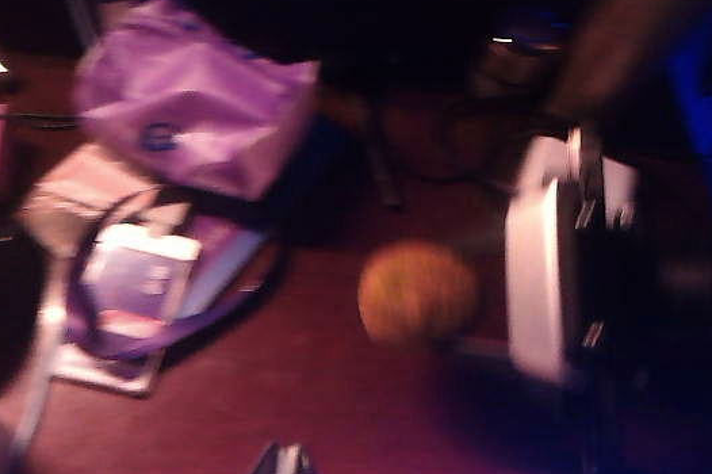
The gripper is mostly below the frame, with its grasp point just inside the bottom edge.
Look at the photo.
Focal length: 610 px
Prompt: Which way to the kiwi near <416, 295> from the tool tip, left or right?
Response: right

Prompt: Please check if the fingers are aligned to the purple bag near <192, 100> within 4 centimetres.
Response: No

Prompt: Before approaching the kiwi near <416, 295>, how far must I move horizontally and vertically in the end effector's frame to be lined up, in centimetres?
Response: right 4.5, down 11.8

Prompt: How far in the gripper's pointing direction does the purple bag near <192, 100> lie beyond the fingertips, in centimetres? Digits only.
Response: 31.0

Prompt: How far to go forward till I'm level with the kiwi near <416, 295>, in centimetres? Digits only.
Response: 19.7

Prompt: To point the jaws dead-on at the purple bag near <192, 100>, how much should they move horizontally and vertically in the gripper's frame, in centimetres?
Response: left 9.1, down 5.0

